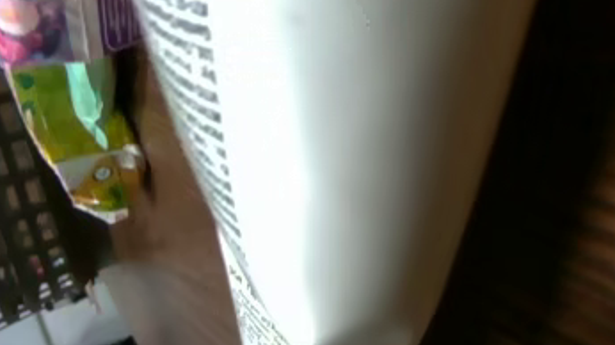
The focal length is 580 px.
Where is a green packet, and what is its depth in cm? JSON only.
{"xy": [79, 132], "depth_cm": 30.7}
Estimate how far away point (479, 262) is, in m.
0.100
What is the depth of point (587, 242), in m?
0.080
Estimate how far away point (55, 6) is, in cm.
16.7
